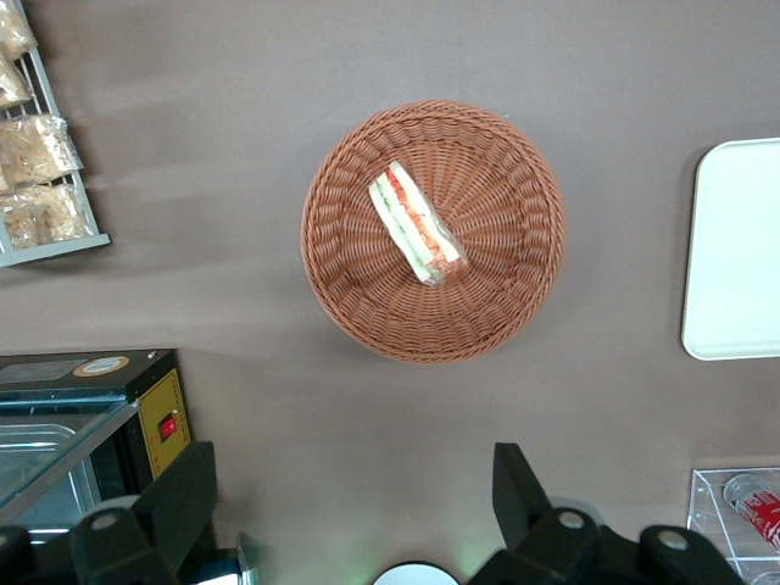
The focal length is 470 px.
> will need to grip the triangular white-bread sandwich at pixel (434, 255), how wide is it
[centimetres] Number only.
5.0
> will need to grip the reddish-brown wicker basket, how wide is it
[centimetres] Number only.
28.9
> Which sits further from the lens, the triangular white-bread sandwich at pixel (434, 255) or the tray at pixel (733, 297)?
tray
